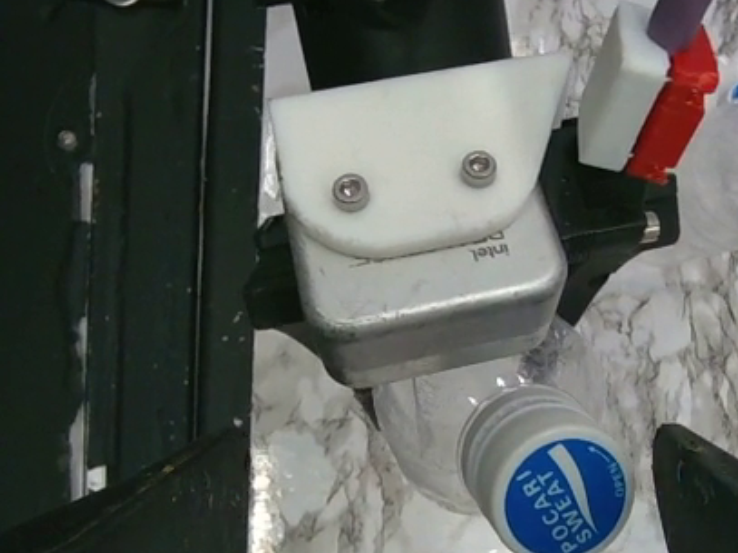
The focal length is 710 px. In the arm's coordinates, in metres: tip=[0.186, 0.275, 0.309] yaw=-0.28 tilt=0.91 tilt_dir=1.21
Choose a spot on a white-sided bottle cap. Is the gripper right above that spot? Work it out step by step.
White-sided bottle cap: at (546, 474)
Where the gripper would land: (440, 432)
Error right in the image: about 0.017 m
Error up in the image: about -0.005 m
Image right, in the arm's axes = (cos(yaw), sin(yaw)) = (cos(-0.28), sin(-0.28)) = (0.961, -0.276)
Image up, in the arm's axes = (-sin(yaw), cos(yaw)) = (0.276, 0.961)
Move = error right * image right + error up * image up = 0.017 * (0.961, -0.276) + (-0.005) * (0.276, 0.961) = (0.015, -0.009) m
New position = tip + move = (0.186, 0.275) + (0.015, -0.009) = (0.201, 0.266) m
Length of the move = sqrt(0.015^2 + (-0.009)^2) = 0.017 m
Lined up (within 0.02 m)? 0.017 < 0.02, so yes
